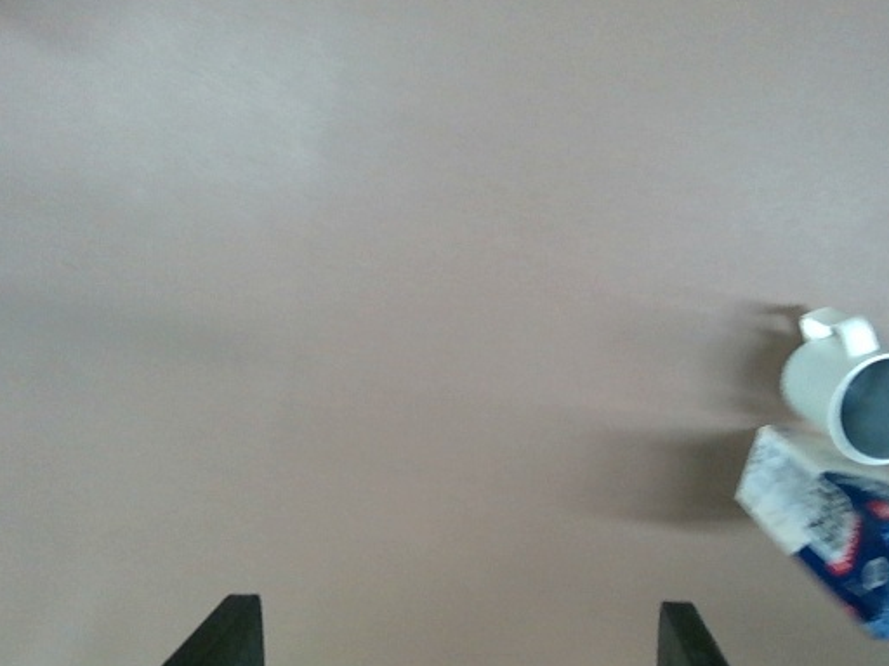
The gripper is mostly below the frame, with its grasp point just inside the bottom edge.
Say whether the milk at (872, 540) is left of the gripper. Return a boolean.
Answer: false
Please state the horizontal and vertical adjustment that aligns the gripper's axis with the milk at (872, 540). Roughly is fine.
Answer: It's 25 cm right and 6 cm down in the gripper's frame.
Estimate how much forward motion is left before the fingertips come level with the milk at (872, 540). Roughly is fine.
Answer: The milk at (872, 540): 26 cm.
